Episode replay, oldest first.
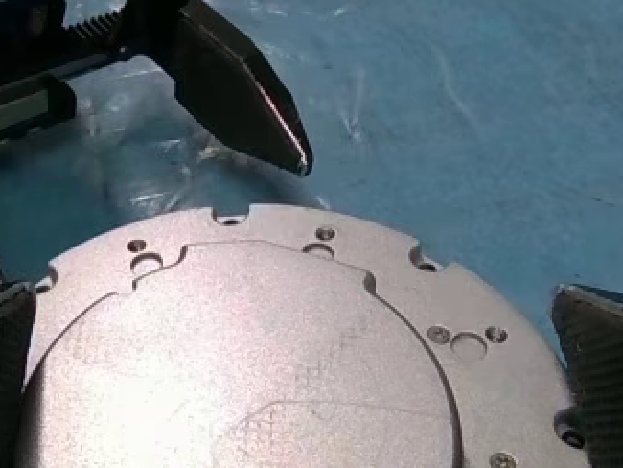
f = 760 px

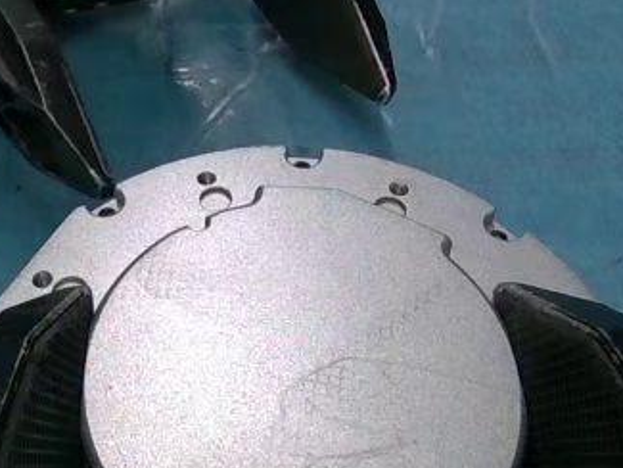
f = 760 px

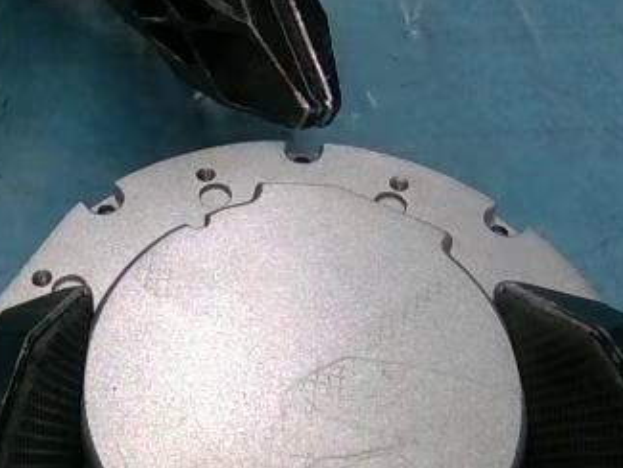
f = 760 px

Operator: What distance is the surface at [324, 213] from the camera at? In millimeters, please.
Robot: 107
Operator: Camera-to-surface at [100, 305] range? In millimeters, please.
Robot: 94
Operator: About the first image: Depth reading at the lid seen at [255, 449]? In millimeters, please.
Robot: 86
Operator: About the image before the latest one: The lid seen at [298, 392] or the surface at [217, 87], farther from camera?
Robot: surface at [217, 87]
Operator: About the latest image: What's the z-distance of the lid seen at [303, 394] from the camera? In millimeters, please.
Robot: 87
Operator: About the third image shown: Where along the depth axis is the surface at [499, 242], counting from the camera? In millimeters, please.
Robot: 112
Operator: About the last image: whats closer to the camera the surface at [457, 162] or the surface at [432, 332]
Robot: surface at [432, 332]
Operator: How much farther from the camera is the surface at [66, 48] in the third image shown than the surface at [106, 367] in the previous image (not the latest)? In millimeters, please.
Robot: 105
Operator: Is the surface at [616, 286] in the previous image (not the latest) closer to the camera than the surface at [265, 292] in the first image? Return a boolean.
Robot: False
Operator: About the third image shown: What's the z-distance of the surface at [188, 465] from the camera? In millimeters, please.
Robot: 79
